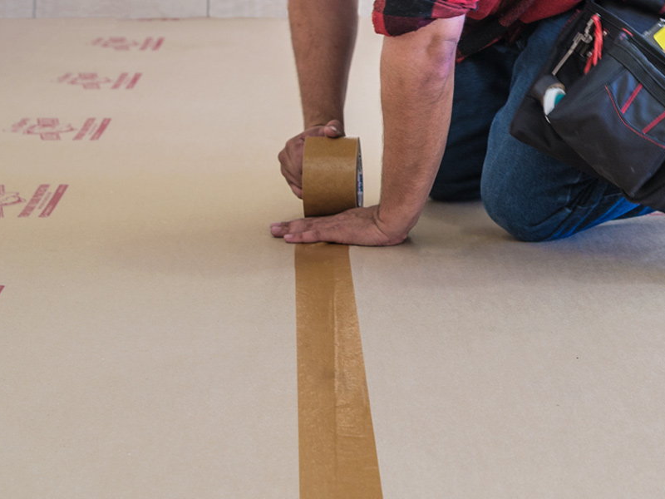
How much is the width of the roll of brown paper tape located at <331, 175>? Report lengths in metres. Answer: 0.080 metres
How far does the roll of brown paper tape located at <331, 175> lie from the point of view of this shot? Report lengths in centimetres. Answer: 161.1 centimetres
